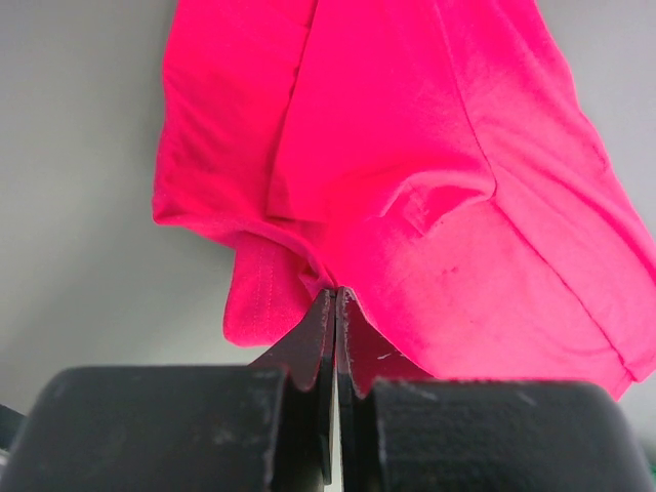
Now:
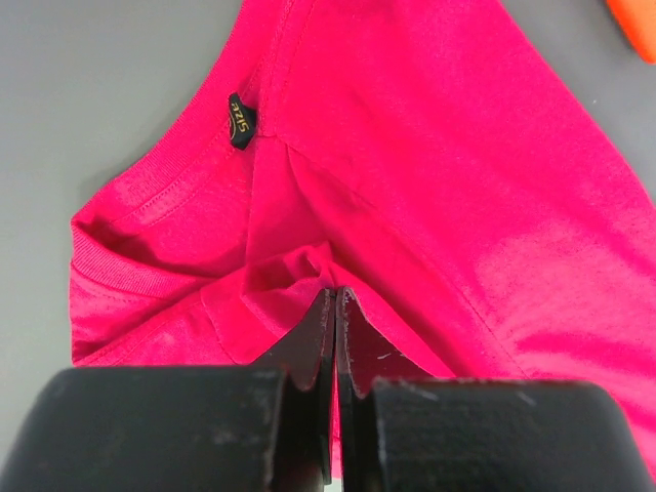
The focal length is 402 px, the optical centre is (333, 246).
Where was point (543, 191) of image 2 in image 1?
[497, 26]
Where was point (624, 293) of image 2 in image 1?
[534, 108]
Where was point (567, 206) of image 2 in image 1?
[508, 39]
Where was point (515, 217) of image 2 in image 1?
[483, 41]
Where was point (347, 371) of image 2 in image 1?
on the gripper
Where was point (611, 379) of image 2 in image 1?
[528, 174]
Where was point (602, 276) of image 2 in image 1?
[523, 93]
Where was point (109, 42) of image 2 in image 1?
out of view
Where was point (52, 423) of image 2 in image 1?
on the gripper
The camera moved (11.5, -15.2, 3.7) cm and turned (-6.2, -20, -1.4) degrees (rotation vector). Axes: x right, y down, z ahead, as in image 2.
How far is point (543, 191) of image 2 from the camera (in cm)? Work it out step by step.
Same point in image 1: (497, 26)
Lens distortion: small
Corrected for the turn = (497, 26) rotated by (6.2, 20, 1.4) degrees = (732, -98)
Disparity in y = -98 − 191 = -289 px
Pixels from centre = -98 − 246 = -344 px
Depth = (focal length × move down − pixels from centre × move ahead) / disparity = (402 × (-15.2) − (-344) × 3.7) / (-289) = (-6110.4 − (-1272.8)) / (-289) = -4837.6 / (-289) = 16.7 cm
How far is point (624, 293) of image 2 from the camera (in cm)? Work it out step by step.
Same point in image 1: (534, 108)
Lens distortion: small
Corrected for the turn = (534, 108) rotated by (6.2, 20, 1.4) degrees = (784, 13)
Disparity in y = 13 − 293 = -280 px
Pixels from centre = 13 − 246 = -233 px
Depth = (focal length × move down − pixels from centre × move ahead) / disparity = (402 × (-15.2) − (-233) × 3.7) / (-280) = (-6110.4 − (-862.1)) / (-280) = -5248.3 / (-280) = 18.7 cm
